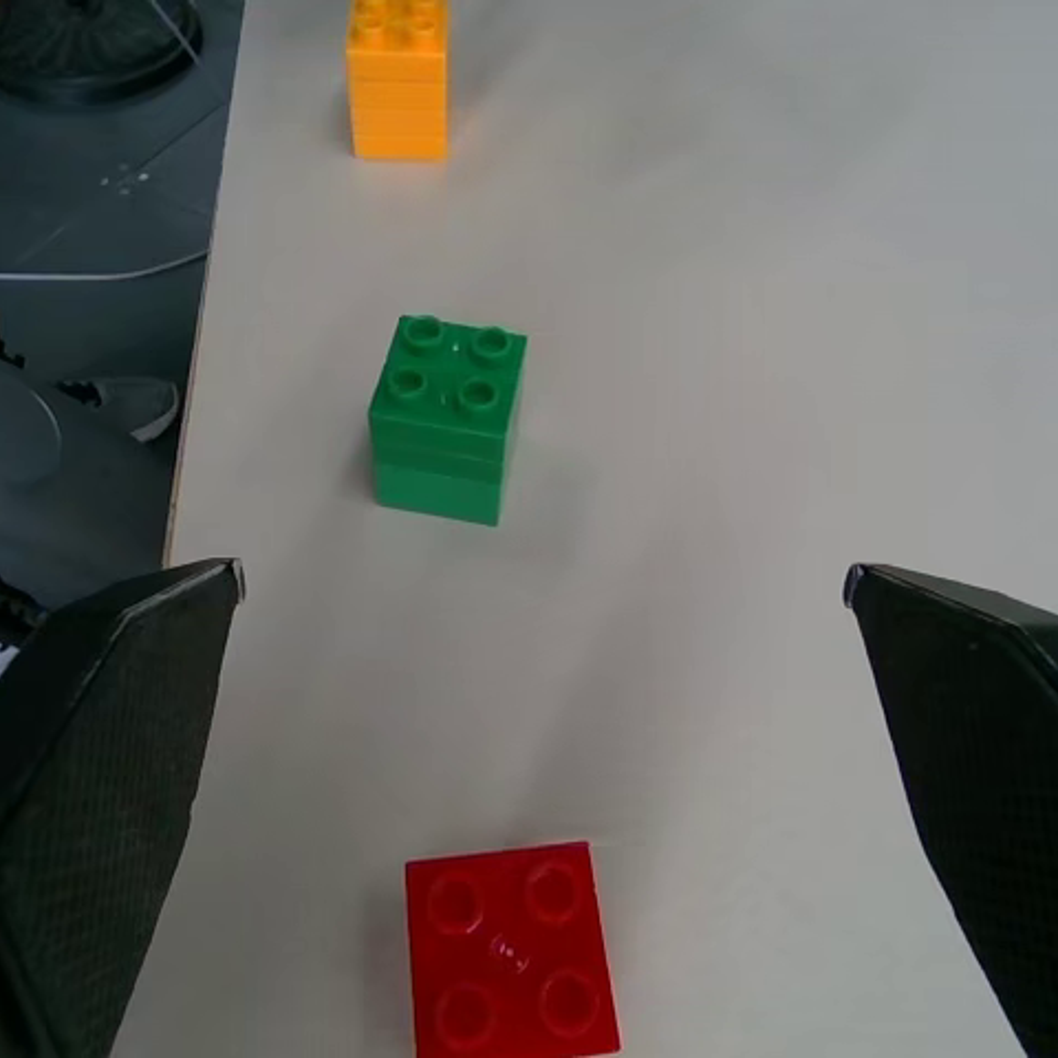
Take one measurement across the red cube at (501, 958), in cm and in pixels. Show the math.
Real span ~ 3.0 cm
Endpoints: (410, 969), (602, 947)
Span in pixels = sqrt((602 - 410)**2 + (969 - 947)**2) = 193 px
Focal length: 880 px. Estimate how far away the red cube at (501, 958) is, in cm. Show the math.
Depth = focal length * real span / span in pixels = 880 * 3.0 / 193 = 13.7 cm
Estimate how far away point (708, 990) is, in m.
0.164
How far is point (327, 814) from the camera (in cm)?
17.8
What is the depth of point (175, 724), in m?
0.081
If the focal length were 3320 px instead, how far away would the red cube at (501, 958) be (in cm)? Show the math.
Depth = focal length * real span / span in pixels = 3320 * 3.0 / 193 = 51.6 cm
